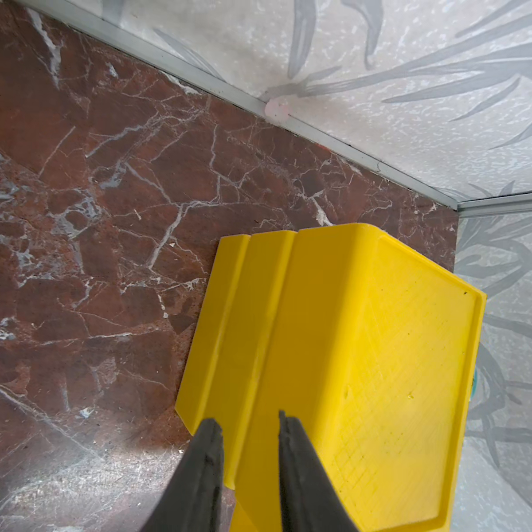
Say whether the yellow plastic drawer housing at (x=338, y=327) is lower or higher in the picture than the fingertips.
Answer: The yellow plastic drawer housing at (x=338, y=327) is higher in the picture.
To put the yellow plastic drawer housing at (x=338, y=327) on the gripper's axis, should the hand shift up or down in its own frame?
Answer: You'd move down.
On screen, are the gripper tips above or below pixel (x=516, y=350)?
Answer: The gripper tips appear below pixel (x=516, y=350) in the image.
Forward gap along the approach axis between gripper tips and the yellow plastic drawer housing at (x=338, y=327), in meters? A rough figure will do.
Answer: Close to 0.09 meters.
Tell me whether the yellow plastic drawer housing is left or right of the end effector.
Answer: Pretty sure it's right.
